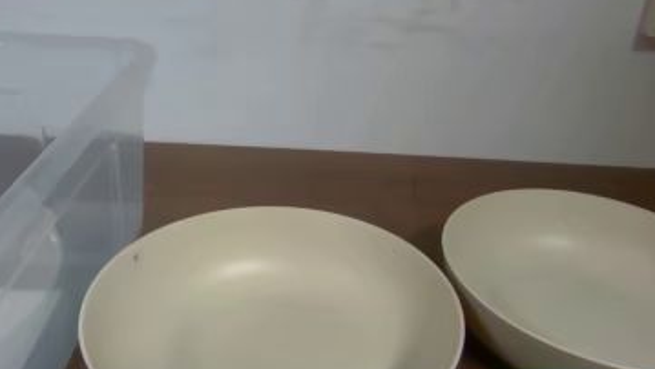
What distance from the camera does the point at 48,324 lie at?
294mm

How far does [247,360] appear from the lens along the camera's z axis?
1.118 feet

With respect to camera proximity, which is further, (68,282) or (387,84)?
(387,84)

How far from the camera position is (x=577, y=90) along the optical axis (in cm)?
60.6

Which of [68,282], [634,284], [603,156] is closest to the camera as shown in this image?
[68,282]

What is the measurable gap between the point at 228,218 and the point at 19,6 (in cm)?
33.1

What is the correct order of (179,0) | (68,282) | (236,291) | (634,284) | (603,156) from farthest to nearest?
(603,156)
(179,0)
(634,284)
(236,291)
(68,282)

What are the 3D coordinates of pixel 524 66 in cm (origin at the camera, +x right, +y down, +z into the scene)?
(19.6, -11.6, 59.3)

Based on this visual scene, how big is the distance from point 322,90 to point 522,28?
203 mm

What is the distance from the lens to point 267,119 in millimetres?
612

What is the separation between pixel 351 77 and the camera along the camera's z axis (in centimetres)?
59.5

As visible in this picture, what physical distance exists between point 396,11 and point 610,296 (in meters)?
0.316

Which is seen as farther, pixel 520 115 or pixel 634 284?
pixel 520 115

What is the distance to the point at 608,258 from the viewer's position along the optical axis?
44.8 cm

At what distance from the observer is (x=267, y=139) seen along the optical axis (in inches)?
24.46

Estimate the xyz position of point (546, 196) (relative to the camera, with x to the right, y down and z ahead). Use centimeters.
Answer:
(17.0, 1.0, 45.9)

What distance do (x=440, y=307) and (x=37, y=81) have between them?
1.080ft

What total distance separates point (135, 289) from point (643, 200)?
1.562ft

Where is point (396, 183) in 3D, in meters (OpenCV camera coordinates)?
(0.066, 0.000, 0.565)

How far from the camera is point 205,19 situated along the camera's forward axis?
0.567 m

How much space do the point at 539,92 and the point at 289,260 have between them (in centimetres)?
34.6

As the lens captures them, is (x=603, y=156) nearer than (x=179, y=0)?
No

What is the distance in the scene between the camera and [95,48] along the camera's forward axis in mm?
430
